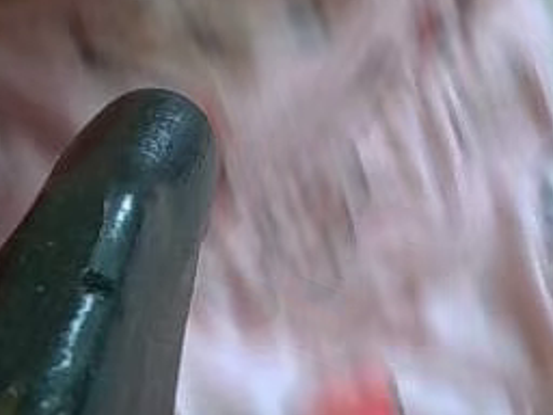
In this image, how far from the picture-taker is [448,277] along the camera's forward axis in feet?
1.723

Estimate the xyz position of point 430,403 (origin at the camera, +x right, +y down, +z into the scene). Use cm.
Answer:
(7.1, 8.9, 41.2)

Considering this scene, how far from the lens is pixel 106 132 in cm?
9.5

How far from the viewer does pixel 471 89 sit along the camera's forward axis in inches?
24.89

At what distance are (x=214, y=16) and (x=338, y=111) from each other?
15.6 cm

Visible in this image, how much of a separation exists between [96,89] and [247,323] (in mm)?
243

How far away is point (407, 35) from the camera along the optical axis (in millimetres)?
682

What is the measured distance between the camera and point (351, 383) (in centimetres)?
40.7

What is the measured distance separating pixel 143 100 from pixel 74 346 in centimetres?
4.6

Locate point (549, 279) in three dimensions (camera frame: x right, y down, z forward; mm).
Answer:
(158, 42, 504)

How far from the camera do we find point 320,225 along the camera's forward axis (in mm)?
536

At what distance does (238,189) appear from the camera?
1.792 feet

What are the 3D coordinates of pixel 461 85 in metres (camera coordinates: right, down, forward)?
(0.135, -0.090, 0.630)

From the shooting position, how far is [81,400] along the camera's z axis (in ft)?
0.203

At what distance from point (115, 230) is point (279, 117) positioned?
524 mm

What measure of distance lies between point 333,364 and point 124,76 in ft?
1.018

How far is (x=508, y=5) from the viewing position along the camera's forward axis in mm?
712
